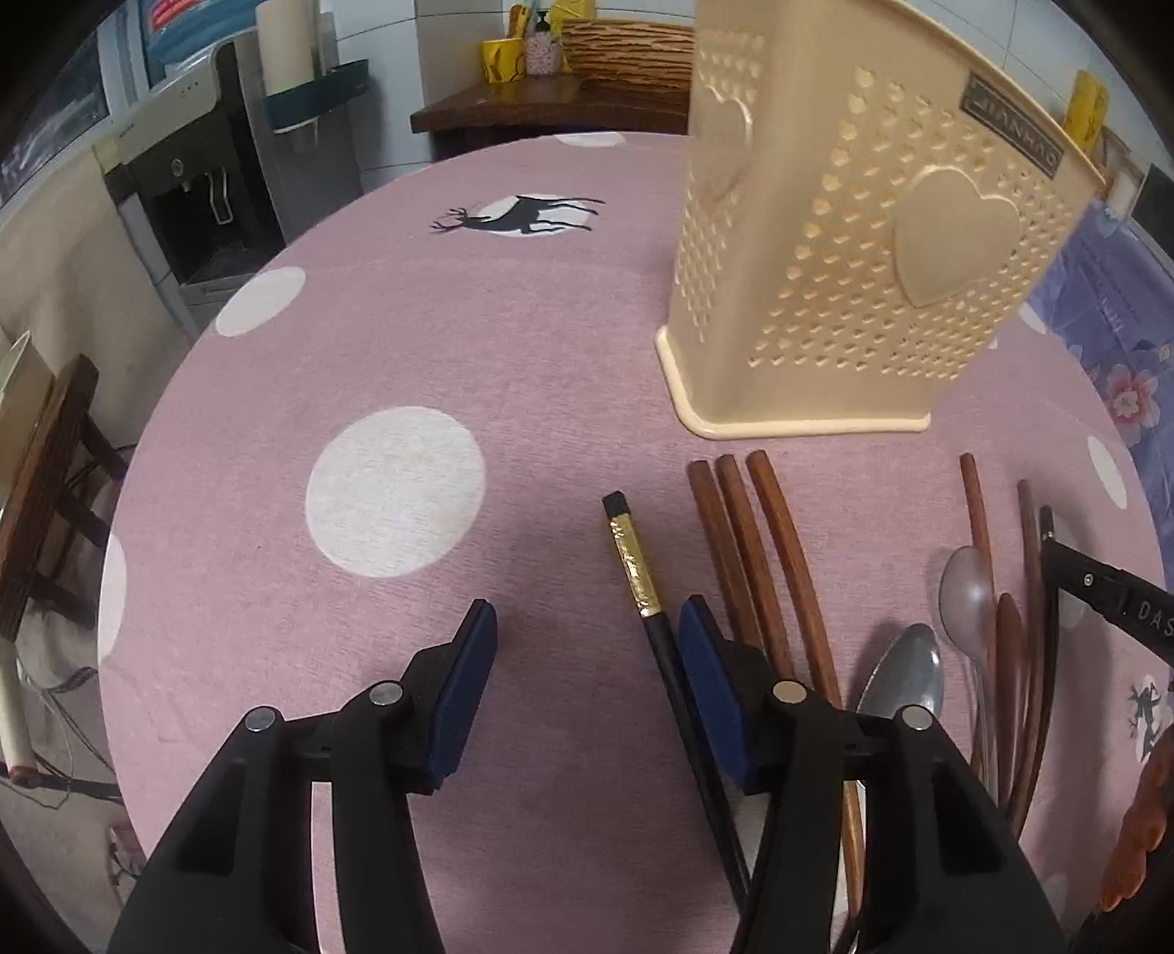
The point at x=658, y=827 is 0.0 cm above the table.
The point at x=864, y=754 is 5.3 cm above the table.
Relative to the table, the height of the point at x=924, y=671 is 2.0 cm.
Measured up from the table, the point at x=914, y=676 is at 2.0 cm.
